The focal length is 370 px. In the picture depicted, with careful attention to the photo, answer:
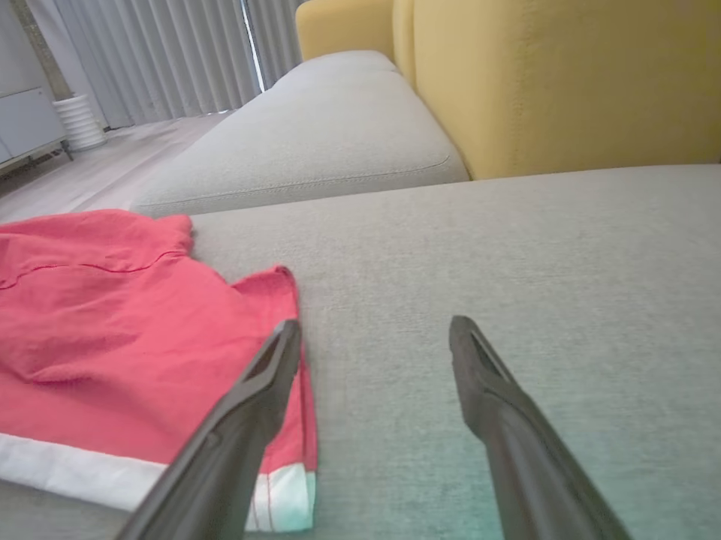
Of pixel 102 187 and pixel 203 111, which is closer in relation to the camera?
pixel 102 187

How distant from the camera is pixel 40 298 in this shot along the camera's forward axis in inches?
8.91

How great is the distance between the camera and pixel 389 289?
0.216m

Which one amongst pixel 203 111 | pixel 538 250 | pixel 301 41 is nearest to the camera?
pixel 538 250

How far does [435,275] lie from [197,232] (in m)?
0.227

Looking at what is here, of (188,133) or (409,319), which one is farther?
(188,133)

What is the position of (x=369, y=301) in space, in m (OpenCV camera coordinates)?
(0.005, 0.018, 0.210)

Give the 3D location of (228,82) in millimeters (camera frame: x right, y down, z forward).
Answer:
(-1175, -1668, 3448)

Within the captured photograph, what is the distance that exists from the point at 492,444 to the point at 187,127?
3593 millimetres

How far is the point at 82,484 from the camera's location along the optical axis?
0.136 metres

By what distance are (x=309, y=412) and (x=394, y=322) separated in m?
0.065

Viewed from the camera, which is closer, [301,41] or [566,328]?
[566,328]

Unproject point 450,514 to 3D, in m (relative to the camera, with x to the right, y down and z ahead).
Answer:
(0.030, 0.083, 0.117)

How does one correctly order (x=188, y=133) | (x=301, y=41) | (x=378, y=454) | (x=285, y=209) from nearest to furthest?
1. (x=378, y=454)
2. (x=285, y=209)
3. (x=301, y=41)
4. (x=188, y=133)

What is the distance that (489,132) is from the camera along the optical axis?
522 millimetres

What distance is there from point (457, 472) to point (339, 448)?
4.6 cm

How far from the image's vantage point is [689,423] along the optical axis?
0.129m

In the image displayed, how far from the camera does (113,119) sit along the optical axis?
3619 mm

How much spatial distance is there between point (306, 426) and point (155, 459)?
0.061 metres

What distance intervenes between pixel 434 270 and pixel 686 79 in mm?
433

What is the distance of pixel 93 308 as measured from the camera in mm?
218

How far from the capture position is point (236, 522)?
0.211ft

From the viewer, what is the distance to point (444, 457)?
13.2cm
